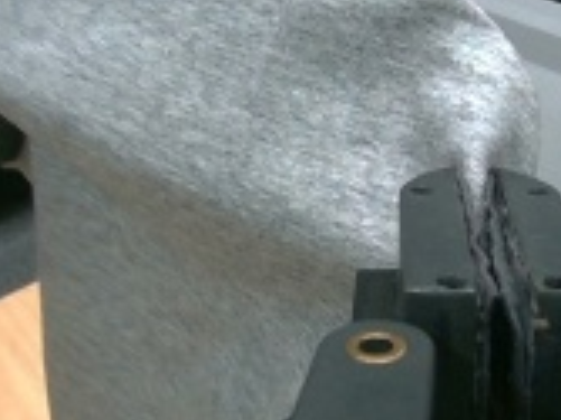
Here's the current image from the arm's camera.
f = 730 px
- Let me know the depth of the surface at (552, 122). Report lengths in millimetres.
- roughly 1436 millimeters
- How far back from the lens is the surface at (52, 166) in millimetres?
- roughly 197 millimeters
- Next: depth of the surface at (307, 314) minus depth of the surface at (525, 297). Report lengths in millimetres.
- roughly 75 millimeters
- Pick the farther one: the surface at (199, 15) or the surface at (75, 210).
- the surface at (75, 210)
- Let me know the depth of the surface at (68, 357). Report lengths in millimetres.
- roughly 230 millimeters
